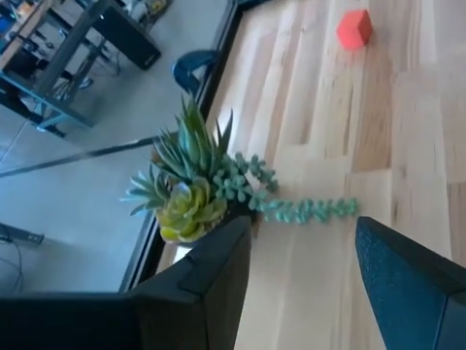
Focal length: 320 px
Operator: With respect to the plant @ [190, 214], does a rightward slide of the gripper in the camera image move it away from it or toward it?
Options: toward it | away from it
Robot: away from it
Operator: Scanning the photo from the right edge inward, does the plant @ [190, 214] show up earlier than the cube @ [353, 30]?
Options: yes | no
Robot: no
